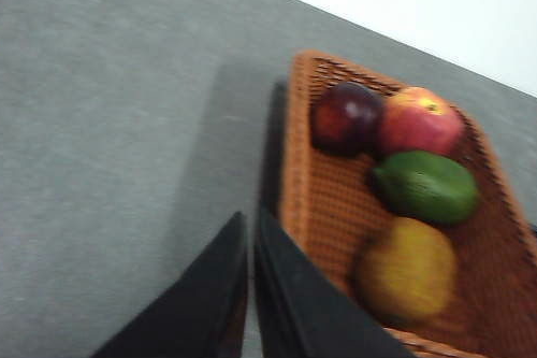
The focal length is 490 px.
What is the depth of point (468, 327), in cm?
33.9
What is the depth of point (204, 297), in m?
0.082
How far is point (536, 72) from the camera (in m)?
0.799
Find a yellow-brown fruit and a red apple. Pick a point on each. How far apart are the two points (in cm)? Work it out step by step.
Yellow-brown fruit: at (407, 269), depth ≈ 29.4 cm
Red apple: at (420, 123), depth ≈ 40.9 cm
Gap across the image ≈ 9.7 cm
Depth gap = 40.9 − 29.4 = 11.5 cm
Straight-line distance = √(gap across the image² + depth gap²) = √(9.7² + 11.5²) = 15.0 cm
